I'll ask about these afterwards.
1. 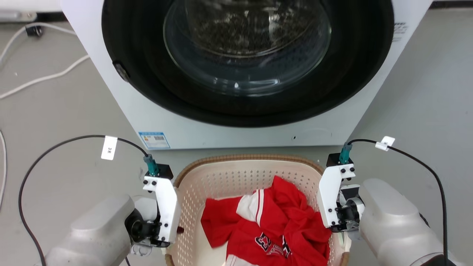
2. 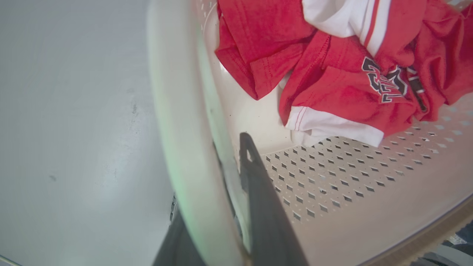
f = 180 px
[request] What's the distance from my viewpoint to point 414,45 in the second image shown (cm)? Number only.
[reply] 16.7
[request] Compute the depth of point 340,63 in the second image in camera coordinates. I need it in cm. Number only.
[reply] 19.5
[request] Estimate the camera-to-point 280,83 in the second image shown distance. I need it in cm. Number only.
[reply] 23.8
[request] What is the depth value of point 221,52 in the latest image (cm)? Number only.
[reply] 22.7
